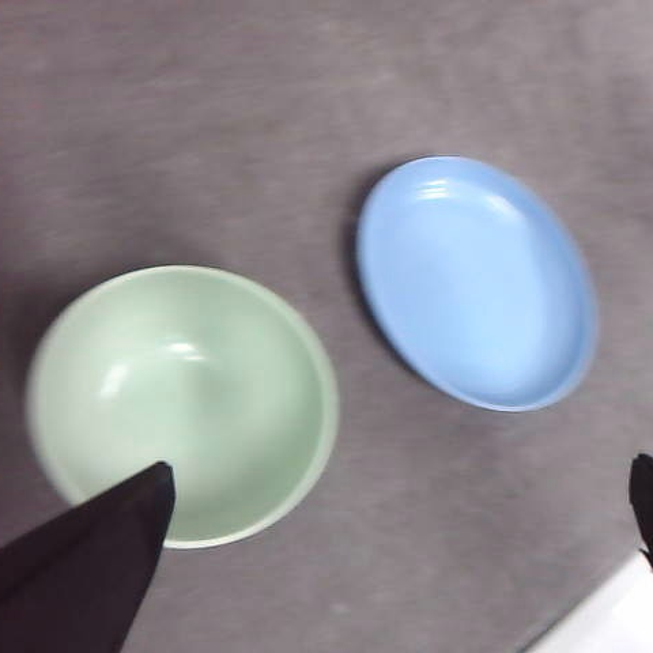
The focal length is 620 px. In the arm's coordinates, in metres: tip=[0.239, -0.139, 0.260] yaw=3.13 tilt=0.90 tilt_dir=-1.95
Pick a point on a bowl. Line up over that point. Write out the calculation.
Bowl: pixel (184, 402)
Spot straight below the gripper: (210, 576)
Error right in the image ≈ -0.027 m
Error up in the image ≈ 0.090 m
Image right, in the arm's axes = (cos(yaw), sin(yaw)) = (cos(3.13), sin(3.13)) = (-1.000, 0.012)
Image up, in the arm's axes = (-sin(yaw), cos(yaw)) = (-0.012, -1.000)
Move = error right × image right + error up × image up = -0.027 × (-1.000, 0.012) + 0.090 × (-0.012, -1.000) = (0.026, -0.090) m
Target = tip + move = (0.239, -0.139) + (0.026, -0.090) = (0.265, -0.229) m
Distance to move = √(0.026² + (-0.090)²) = 0.094 m
Lined up before moving (within 0.02 m)? 0.094 ≥ 0.02, so no
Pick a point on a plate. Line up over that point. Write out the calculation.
Plate: pixel (476, 279)
Spot straight below the gripper: (210, 576)
Error right in the image ≈ 0.165 m
Error up in the image ≈ 0.212 m
Image right, in the arm's axes = (cos(yaw), sin(yaw)) = (cos(3.13), sin(3.13)) = (-1.000, 0.012)
Image up, in the arm's axes = (-sin(yaw), cos(yaw)) = (-0.012, -1.000)
Move = error right × image right + error up × image up = 0.165 × (-1.000, 0.012) + 0.212 × (-0.012, -1.000) = (-0.168, -0.210) m
Target = tip + move = (0.239, -0.139) + (-0.168, -0.210) = (0.071, -0.349) m
Distance to move = √((-0.168)² + (-0.210)²) = 0.269 m
Lined up before moving (within 0.02 m)? 0.269 ≥ 0.02, so no
